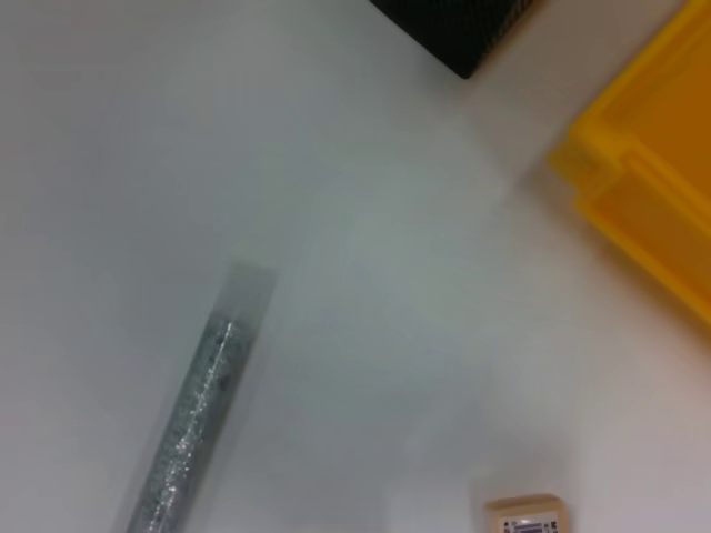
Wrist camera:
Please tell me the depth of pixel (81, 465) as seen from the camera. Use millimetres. I'd say 197mm.
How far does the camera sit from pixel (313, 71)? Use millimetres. 220mm.
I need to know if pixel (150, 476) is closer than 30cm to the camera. yes
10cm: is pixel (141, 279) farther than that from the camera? yes
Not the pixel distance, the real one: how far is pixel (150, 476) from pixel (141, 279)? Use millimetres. My estimate is 58mm.
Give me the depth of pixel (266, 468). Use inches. About 8in.
